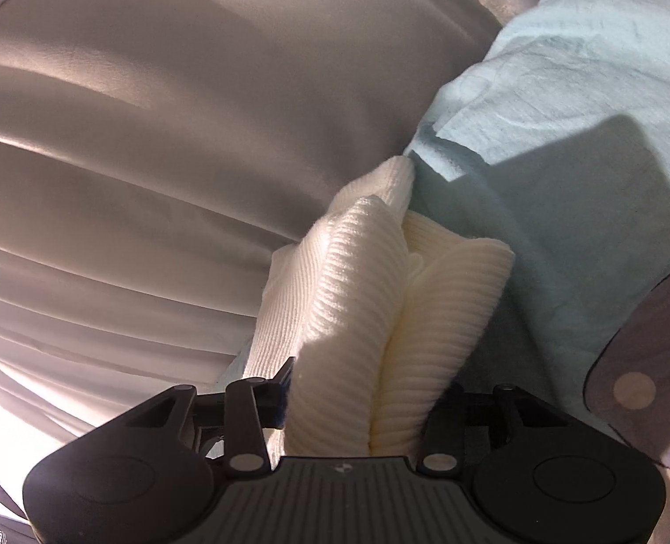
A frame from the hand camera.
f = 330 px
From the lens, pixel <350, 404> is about 8.4 cm away.
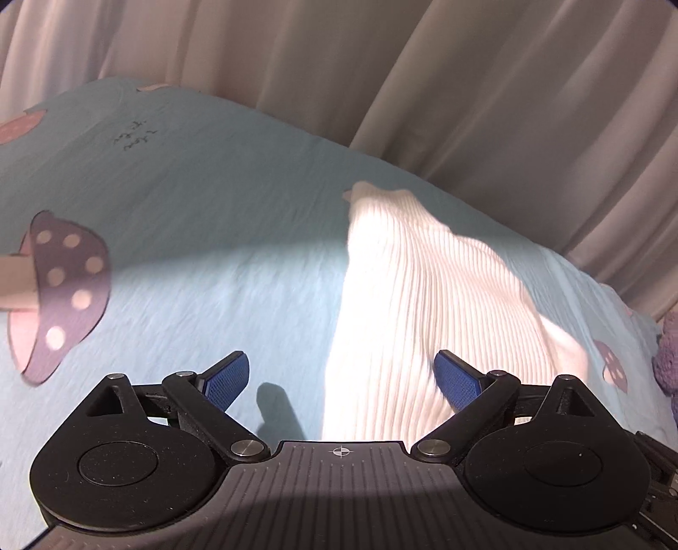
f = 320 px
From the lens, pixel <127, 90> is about 37.1 cm away.
